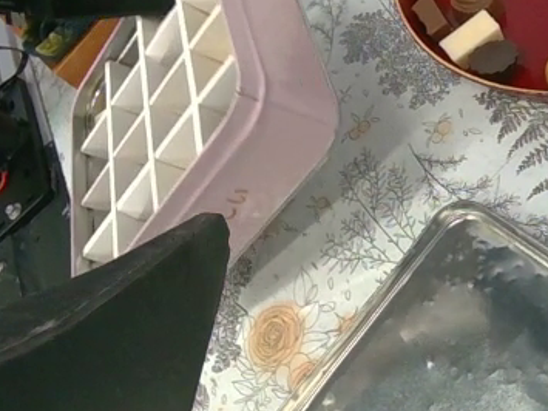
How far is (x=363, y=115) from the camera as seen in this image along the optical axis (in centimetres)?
45.0

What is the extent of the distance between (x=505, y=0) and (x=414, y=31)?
0.06 meters

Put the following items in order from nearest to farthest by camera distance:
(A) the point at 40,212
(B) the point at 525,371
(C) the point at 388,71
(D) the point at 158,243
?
(D) the point at 158,243, (B) the point at 525,371, (C) the point at 388,71, (A) the point at 40,212

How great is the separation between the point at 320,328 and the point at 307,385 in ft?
0.11

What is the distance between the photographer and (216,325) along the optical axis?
17.73 inches

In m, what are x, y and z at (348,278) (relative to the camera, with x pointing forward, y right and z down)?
(0.403, 0.045, 0.043)

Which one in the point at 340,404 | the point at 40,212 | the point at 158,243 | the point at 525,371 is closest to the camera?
the point at 158,243

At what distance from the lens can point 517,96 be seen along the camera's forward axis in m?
0.38

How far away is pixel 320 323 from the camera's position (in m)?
0.40

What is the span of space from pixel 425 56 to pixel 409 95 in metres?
0.03

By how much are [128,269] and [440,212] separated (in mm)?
288

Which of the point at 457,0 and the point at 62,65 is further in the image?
the point at 62,65

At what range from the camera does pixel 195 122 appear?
349 mm

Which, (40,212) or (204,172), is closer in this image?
(204,172)

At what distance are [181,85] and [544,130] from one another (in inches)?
8.25

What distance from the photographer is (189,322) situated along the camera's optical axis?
13.4 centimetres

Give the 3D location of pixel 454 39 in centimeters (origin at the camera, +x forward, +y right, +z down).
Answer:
(40.2, 11.3, -10.4)

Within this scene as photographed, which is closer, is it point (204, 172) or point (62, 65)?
point (204, 172)

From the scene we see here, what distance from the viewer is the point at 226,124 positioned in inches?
12.11

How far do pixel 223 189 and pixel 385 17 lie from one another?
8.65 inches

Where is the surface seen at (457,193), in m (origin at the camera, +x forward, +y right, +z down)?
(0.380, 0.107, -0.006)

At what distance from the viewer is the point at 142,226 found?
1.208 ft

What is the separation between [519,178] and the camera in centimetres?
35.9
